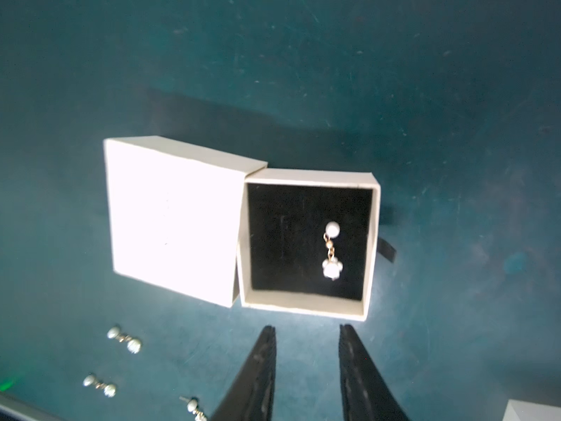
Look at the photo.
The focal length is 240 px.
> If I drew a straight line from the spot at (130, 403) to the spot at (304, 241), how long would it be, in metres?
0.277 metres
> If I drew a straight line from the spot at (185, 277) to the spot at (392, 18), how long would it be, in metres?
0.181 metres
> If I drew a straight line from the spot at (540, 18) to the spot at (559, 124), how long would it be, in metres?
0.050 metres
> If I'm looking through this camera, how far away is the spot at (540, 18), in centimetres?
10.2 centimetres
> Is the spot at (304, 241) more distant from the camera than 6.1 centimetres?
yes
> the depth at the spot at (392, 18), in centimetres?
11.8 centimetres
